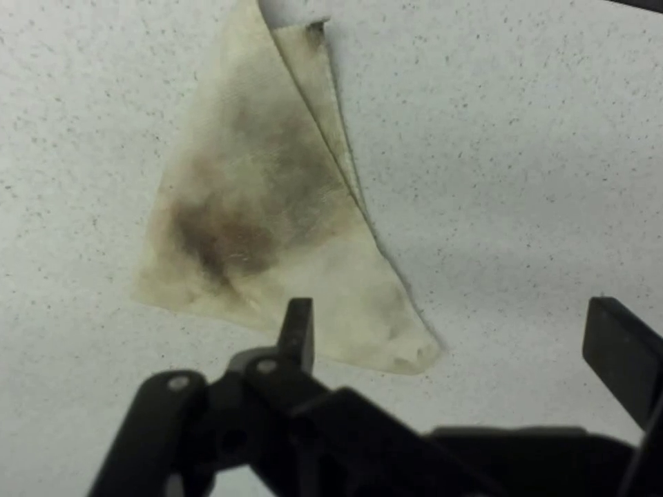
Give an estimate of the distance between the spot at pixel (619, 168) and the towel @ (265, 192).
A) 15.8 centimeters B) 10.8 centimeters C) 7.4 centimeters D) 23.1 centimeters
D) 23.1 centimeters
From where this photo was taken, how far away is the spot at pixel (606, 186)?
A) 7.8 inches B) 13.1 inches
B) 13.1 inches
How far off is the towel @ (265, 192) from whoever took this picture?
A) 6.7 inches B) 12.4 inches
B) 12.4 inches
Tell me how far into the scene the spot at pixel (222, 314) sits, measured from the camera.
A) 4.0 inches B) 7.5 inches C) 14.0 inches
C) 14.0 inches
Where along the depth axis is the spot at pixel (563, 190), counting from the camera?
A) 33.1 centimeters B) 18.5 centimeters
A) 33.1 centimeters
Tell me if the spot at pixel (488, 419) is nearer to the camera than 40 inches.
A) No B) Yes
B) Yes
